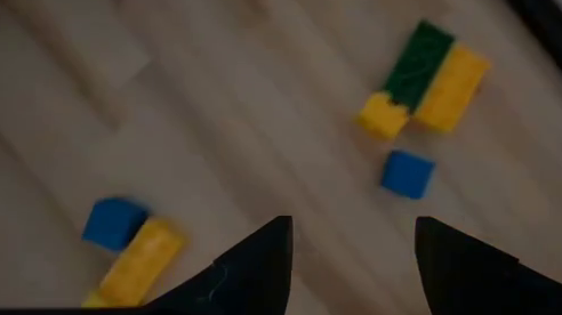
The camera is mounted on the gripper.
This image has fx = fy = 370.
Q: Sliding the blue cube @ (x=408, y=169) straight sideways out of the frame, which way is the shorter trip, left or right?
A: right
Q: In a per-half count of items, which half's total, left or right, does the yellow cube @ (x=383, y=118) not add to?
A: left
